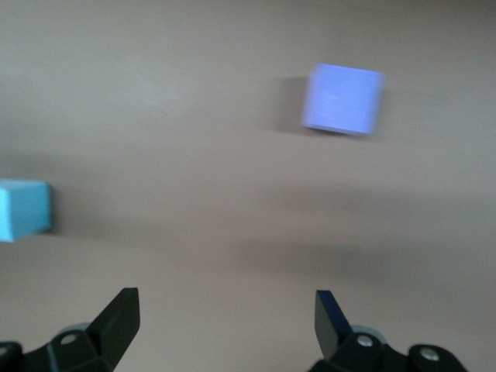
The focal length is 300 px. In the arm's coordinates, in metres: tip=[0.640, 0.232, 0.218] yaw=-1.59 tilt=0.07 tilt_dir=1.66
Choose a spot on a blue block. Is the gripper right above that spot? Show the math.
Blue block: at (24, 210)
Going straight down, the gripper lands at: (251, 213)
Gap right in the picture ≈ -0.270 m
Gap up in the picture ≈ 0.012 m
Picture right, in the arm's axes = (cos(yaw), sin(yaw)) = (cos(-1.59), sin(-1.59)) = (-0.019, -1.000)
Picture up, in the arm's axes = (-sin(yaw), cos(yaw)) = (1.000, -0.019)
Move = gap right * picture right + gap up * picture up = -0.270 * (-0.019, -1.000) + 0.012 * (1.000, -0.019) = (0.017, 0.270) m
New position = tip + move = (0.640, 0.232) + (0.017, 0.270) = (0.657, 0.502) m
Distance to move = sqrt(0.017^2 + 0.270^2) = 0.271 m
Lined up (within 0.02 m)? 0.271 >= 0.02, so no
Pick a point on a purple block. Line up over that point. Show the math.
Purple block: at (342, 99)
Going straight down, the gripper lands at: (251, 213)
Gap right in the picture ≈ 0.097 m
Gap up in the picture ≈ 0.128 m
Picture right, in the arm's axes = (cos(yaw), sin(yaw)) = (cos(-1.59), sin(-1.59)) = (-0.019, -1.000)
Picture up, in the arm's axes = (-sin(yaw), cos(yaw)) = (1.000, -0.019)
Move = gap right * picture right + gap up * picture up = 0.097 * (-0.019, -1.000) + 0.128 * (1.000, -0.019) = (0.126, -0.099) m
New position = tip + move = (0.640, 0.232) + (0.126, -0.099) = (0.766, 0.133) m
Distance to move = sqrt(0.126^2 + (-0.099)^2) = 0.160 m
Lined up before the move (within 0.02 m)? 0.160 >= 0.02, so no
